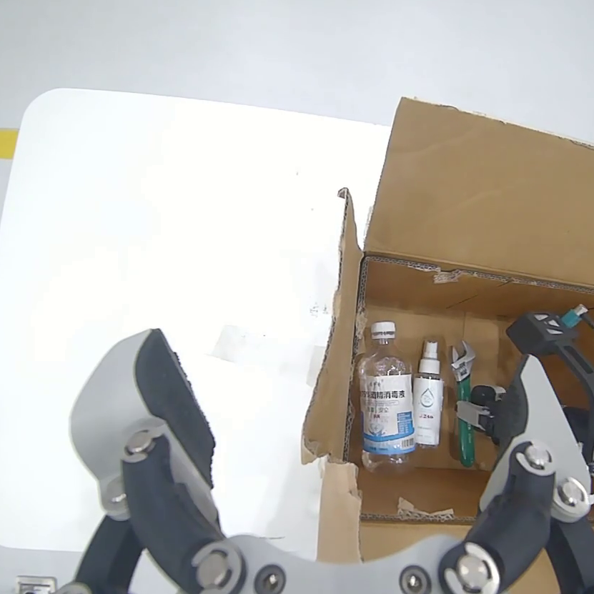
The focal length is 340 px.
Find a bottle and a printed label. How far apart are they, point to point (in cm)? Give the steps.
Bottle: at (384, 376), depth ≈ 39.6 cm
Printed label: at (388, 431), depth ≈ 39.0 cm
Difference across the image ≈ 6.2 cm
Depth difference = 39.6 − 39.0 = 0.6 cm
Total distance = √(difference across the image² + depth difference²) = √(6.2² + 0.6²) = 6.2 cm
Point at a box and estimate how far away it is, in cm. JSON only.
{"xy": [492, 221], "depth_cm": 28.7}
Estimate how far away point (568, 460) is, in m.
0.081
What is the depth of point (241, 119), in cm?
46.0
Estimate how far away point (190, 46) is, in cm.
106.8
